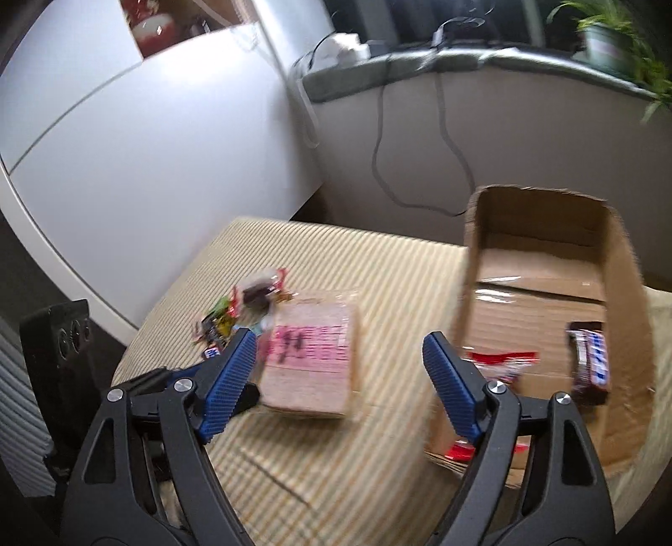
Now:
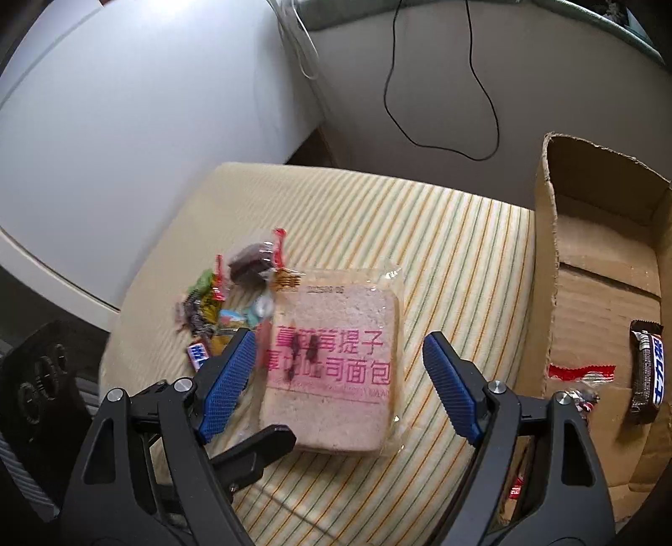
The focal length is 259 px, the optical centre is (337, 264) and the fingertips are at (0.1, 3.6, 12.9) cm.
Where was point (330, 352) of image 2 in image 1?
[310, 341]
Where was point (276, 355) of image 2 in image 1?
[273, 344]
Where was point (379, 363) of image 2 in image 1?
[341, 346]
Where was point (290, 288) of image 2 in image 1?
[286, 302]
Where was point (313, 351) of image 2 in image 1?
[299, 341]
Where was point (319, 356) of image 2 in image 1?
[302, 344]
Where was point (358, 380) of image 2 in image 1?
[327, 357]
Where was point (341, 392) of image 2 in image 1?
[316, 367]
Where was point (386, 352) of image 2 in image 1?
[347, 339]
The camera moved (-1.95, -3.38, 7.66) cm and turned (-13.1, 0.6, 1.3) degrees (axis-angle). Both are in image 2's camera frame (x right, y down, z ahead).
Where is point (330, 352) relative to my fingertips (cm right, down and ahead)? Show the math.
In image 1: (310, 341)
Lens distortion: small
Without the rotation = (310, 341) rotated by (13.1, -0.6, -1.3) degrees = (309, 280)
Disparity in y = 280 - 352 = -72 px
Pixels from centre = 280 - 264 = 16 px
Depth = (focal length * move down - pixels from centre * move ahead) / disparity = (259 * (-3.38) - 16 * 7.66) / (-72) = (-875.42 - 122.56) / (-72) = -997.98 / (-72) = 13.9 cm
Right of the camera: about -0.4 cm
Down from the camera: about 4.9 cm
From the fingertips = (right, down, depth) - fingertips = (-0.4, 4.9, 13.9) - (0.1, 3.6, 12.9) = (-0.5, 1.3, 1.0) cm
Between the fingers? maybe
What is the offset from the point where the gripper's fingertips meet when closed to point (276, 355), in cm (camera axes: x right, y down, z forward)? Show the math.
In image 1: (273, 344)
Lens distortion: small
Without the rotation = (273, 344) rotated by (13.1, -0.6, -1.3) degrees = (274, 284)
Disparity in y = 284 - 355 = -71 px
Pixels from centre = 284 - 264 = 20 px
Depth = (focal length * move down - pixels from centre * move ahead) / disparity = (259 * (-3.38) - 20 * 7.66) / (-71) = (-875.42 - 153.2) / (-71) = -1028.62 / (-71) = 14.5 cm
Right of the camera: about -3.7 cm
Down from the camera: about 5.4 cm
From the fingertips = (right, down, depth) - fingertips = (-3.7, 5.4, 14.5) - (0.1, 3.6, 12.9) = (-3.8, 1.8, 1.6) cm
Between the fingers? no
